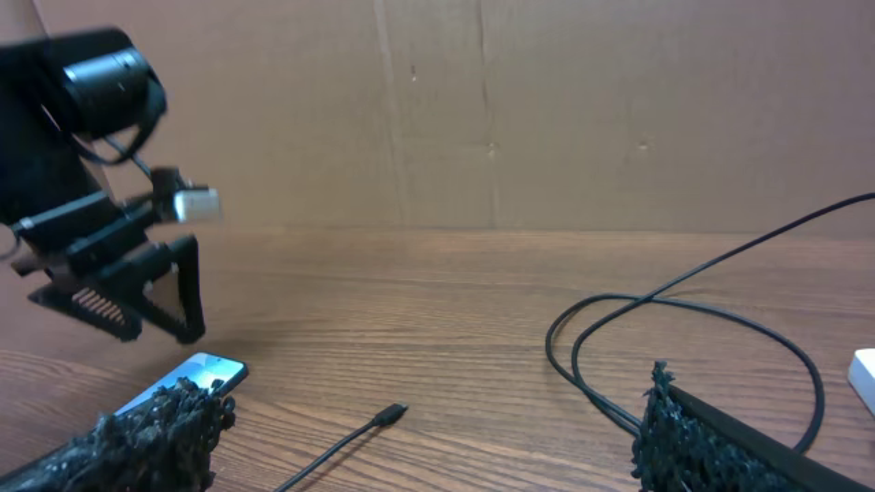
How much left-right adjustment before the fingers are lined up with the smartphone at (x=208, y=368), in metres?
Left: 0.219 metres.

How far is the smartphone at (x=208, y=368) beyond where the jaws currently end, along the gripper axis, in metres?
Approximately 0.265 metres.

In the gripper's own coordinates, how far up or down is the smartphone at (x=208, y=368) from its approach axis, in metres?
Down: 0.215 metres.

